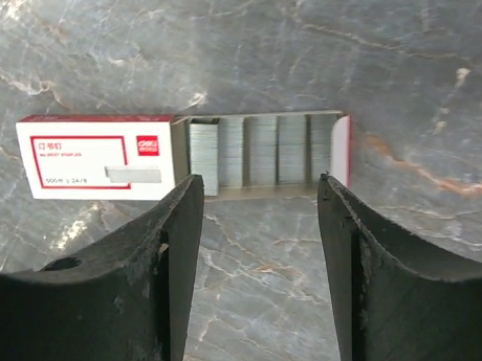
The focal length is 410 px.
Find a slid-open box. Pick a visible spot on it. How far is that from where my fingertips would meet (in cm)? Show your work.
Where the fingertips would meet: pixel (259, 185), depth ≈ 14.9 cm
Slid-open box: pixel (259, 155), depth ≈ 19.5 cm
Ahead = object depth - fingertip depth = 19.5 - 14.9 = 4.6 cm
Right of the fingertips ≈ -0.1 cm
Down from the fingertips ≈ -0.9 cm
Total distance = √(ahead² + right² + down²) = √(4.6² + (-0.1)² + (-0.9)²) = 4.7 cm
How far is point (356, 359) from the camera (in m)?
0.083
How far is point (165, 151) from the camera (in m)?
0.183
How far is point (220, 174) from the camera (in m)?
0.199
